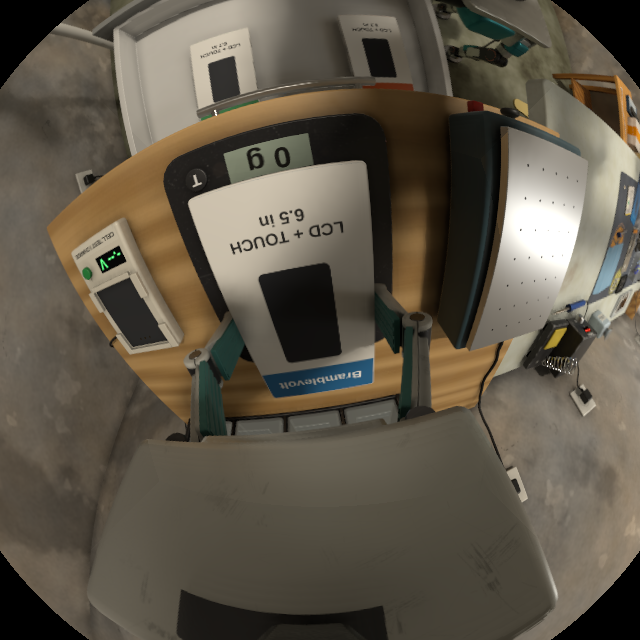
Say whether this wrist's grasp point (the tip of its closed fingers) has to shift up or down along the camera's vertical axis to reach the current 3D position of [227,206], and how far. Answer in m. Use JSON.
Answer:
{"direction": "up", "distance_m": 0.061}

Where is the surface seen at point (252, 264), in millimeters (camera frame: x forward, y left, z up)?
(137, 41, 33)

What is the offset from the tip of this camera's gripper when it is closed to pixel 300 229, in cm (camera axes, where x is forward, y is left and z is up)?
(-4.6, 0.0, 4.9)

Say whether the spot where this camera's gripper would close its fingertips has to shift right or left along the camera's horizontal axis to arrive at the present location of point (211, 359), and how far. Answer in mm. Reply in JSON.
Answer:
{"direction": "left", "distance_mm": 54}

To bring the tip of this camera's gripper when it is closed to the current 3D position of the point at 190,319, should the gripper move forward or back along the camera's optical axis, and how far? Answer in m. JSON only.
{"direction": "forward", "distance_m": 0.064}

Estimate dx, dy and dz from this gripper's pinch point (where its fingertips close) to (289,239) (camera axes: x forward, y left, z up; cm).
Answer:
(-4.3, 0.7, 4.4)

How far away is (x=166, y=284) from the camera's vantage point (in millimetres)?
206

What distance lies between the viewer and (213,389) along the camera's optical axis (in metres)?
0.112

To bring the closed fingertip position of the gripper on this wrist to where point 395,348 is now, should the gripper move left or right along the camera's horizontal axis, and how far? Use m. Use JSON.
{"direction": "right", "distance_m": 0.055}

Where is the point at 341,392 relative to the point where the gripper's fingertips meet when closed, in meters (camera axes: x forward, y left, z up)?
(0.168, -0.042, -0.109)

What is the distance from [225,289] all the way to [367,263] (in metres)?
0.092

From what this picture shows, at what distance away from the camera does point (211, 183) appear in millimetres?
141

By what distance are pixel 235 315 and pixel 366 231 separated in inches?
4.04

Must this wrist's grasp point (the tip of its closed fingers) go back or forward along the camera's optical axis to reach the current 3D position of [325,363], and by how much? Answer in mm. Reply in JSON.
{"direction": "forward", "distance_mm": 25}

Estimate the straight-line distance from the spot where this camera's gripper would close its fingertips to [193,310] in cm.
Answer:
13.7

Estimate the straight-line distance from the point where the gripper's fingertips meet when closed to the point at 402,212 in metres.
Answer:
0.124

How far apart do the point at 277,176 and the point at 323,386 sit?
7.02 inches

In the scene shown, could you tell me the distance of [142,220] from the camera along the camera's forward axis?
0.162 m

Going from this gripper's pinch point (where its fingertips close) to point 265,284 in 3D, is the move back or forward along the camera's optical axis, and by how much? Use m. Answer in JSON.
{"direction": "back", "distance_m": 0.026}

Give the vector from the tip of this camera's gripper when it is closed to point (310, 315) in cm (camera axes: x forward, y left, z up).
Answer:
(-0.8, -0.4, 0.2)
